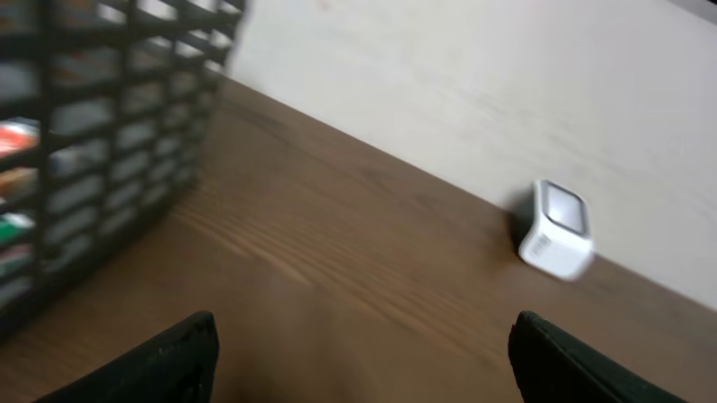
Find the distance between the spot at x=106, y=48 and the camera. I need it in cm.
The depth is 14.8 centimeters.
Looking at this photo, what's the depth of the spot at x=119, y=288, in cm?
24.7 centimeters, roughly.
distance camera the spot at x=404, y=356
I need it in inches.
11.7 inches, roughly.
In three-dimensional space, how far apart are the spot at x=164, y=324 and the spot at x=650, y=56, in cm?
Around 63.5 centimeters.
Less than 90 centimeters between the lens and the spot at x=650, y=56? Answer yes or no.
Yes
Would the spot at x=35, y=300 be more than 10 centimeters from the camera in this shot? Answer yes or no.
Yes
